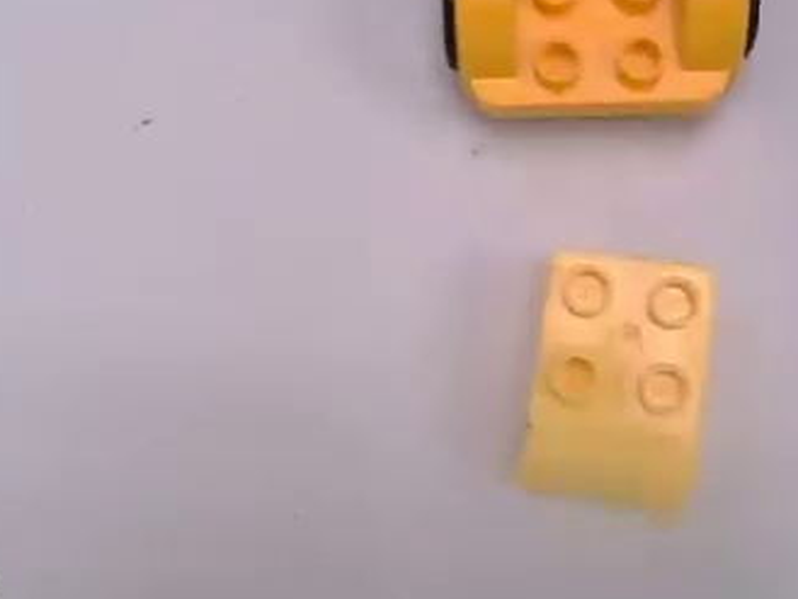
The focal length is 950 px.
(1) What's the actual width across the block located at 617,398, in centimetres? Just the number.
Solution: 3.0
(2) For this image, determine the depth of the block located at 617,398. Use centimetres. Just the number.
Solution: 17.4
